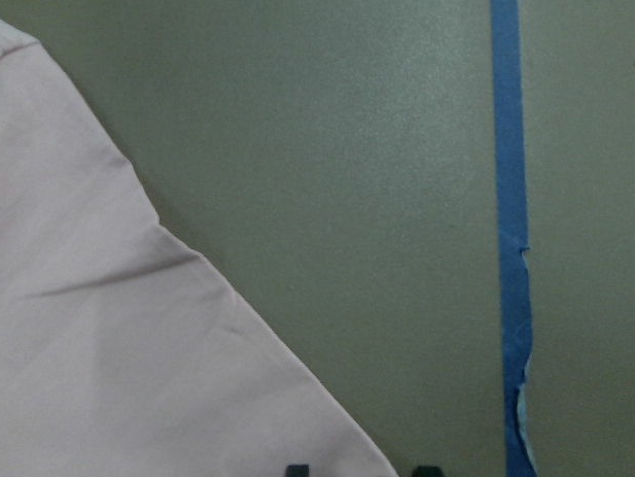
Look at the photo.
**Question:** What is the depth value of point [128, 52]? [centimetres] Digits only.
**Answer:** 18.3

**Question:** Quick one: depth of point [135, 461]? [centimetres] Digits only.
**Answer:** 15.7

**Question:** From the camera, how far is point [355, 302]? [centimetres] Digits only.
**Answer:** 16.1

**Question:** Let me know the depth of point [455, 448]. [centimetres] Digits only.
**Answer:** 15.1

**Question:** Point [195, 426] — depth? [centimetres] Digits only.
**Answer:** 15.7

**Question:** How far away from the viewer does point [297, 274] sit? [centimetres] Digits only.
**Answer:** 16.4

